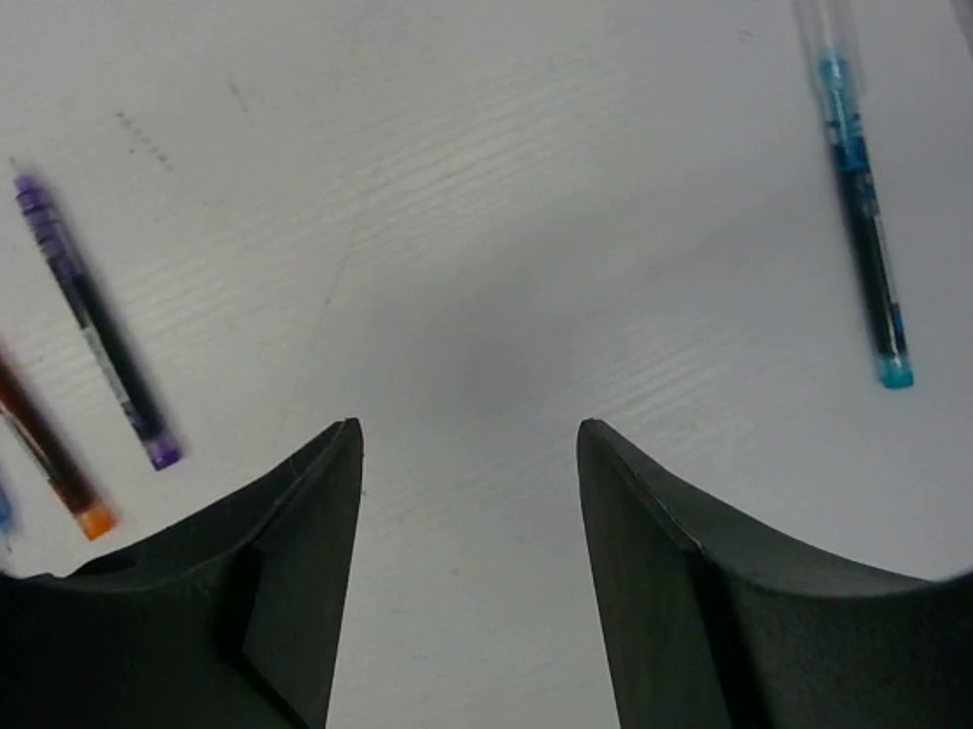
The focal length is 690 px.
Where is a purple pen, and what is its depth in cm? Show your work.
Pixel: (49, 231)
Edge pixels: (14, 163), (169, 465)
Span in pixels = √((169 − 14)² + (465 − 163)²) = 339 px
Actual span ≈ 12.2 cm
Depth = focal length × actual span ÷ span in pixels = 690 × 12.2 ÷ 339 = 24.8 cm
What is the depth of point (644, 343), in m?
0.240
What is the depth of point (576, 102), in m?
0.230
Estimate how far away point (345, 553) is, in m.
0.127
